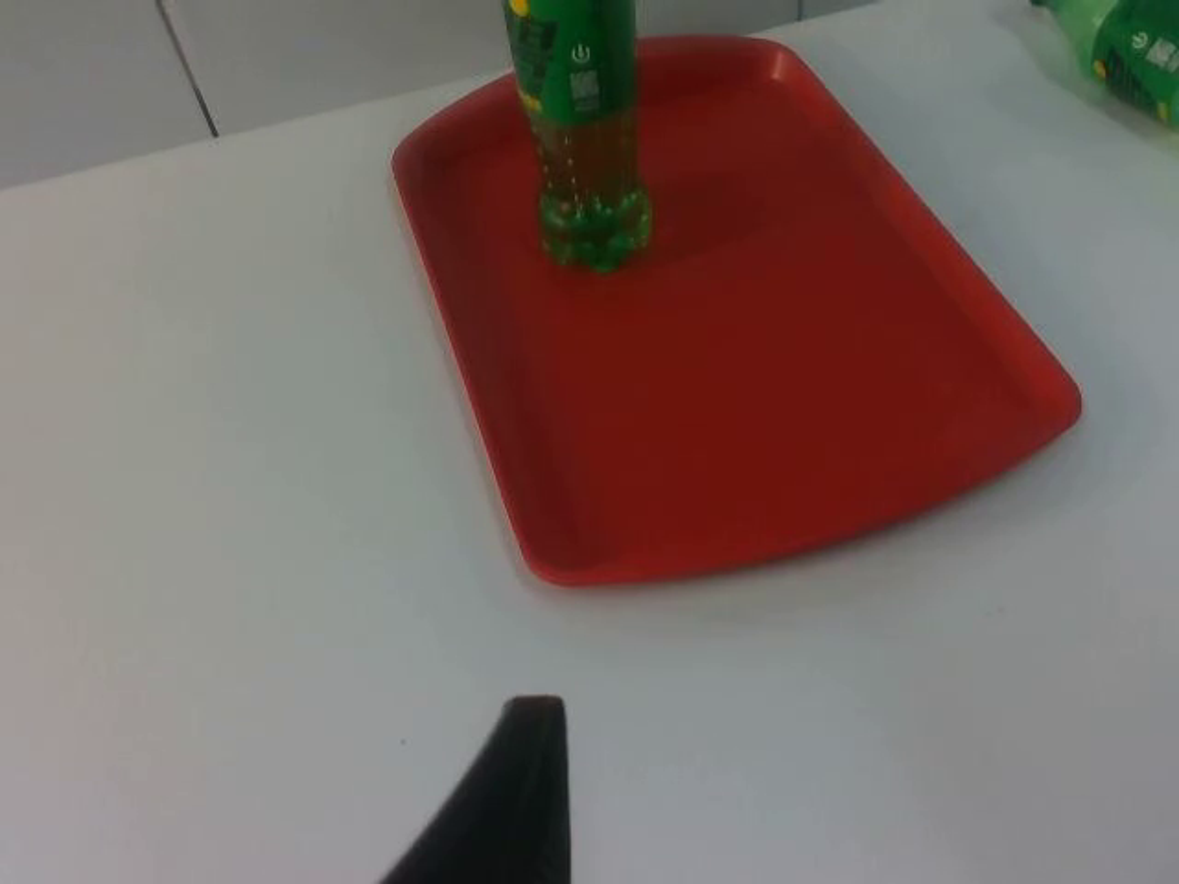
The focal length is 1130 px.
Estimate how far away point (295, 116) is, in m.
0.717
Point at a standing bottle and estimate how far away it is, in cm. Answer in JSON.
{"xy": [586, 129], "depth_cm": 52.6}
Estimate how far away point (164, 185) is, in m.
0.687
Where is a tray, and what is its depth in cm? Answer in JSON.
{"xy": [774, 407], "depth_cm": 52.6}
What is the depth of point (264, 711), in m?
0.452
